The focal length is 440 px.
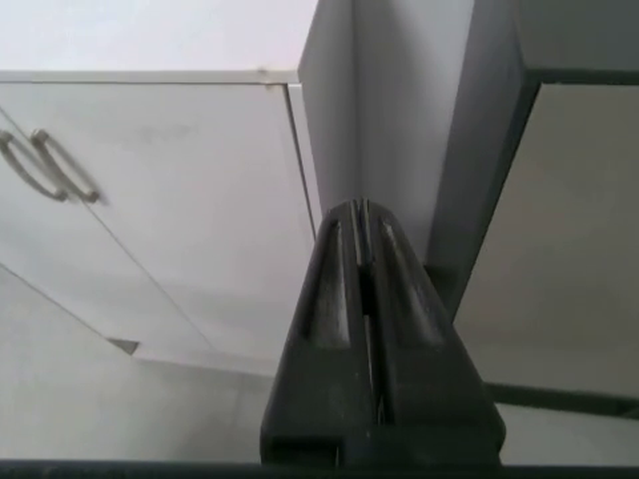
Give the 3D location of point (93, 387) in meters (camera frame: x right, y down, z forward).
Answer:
(-0.555, 0.365, 1.079)

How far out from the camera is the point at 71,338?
3.834 feet

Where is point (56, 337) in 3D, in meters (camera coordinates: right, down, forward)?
(-0.706, 0.263, 1.179)

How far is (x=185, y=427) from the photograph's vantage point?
992 mm

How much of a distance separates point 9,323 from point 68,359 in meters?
0.246

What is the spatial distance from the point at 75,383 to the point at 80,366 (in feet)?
0.142

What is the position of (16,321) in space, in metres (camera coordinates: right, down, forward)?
(-0.847, 0.229, 1.229)

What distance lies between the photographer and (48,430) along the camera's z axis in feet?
3.407

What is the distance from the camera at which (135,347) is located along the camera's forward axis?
3.564 ft

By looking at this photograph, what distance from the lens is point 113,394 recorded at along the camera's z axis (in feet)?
3.480

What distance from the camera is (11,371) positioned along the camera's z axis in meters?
1.146

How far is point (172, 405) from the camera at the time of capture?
101.9cm

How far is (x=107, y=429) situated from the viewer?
1018 mm

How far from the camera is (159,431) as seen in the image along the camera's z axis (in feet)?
3.269

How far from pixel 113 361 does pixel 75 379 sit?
10.3 cm
